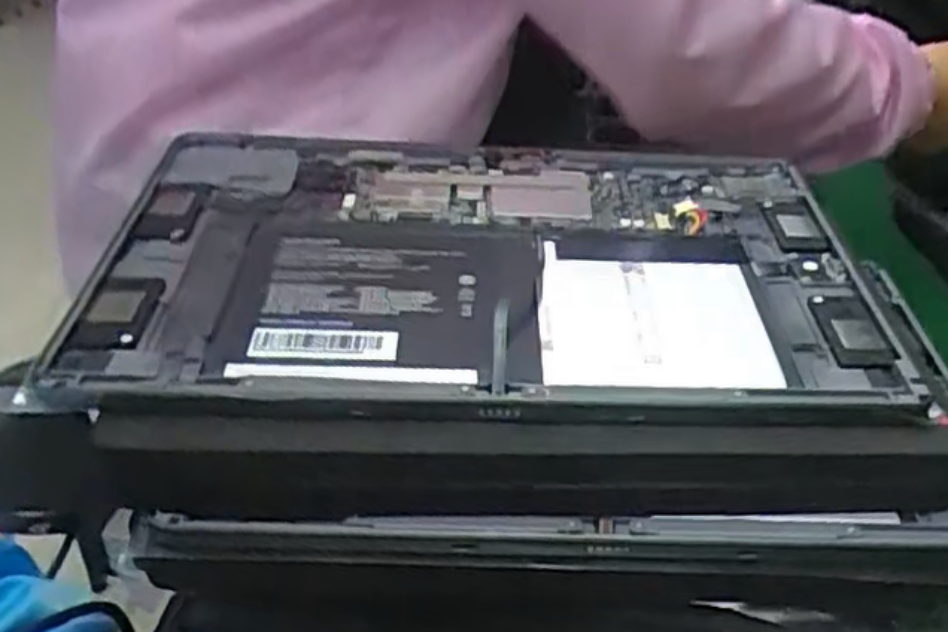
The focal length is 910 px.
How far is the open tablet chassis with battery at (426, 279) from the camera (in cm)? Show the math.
Endpoints: (12, 397), (947, 420)
Actual size ≈ 33.4 cm
Size in the image = √((947 - 12)² + (420 - 397)²) = 935 px
Depth = focal length × actual size / size in the image = 910 × 33.4 / 935 = 32.5 cm
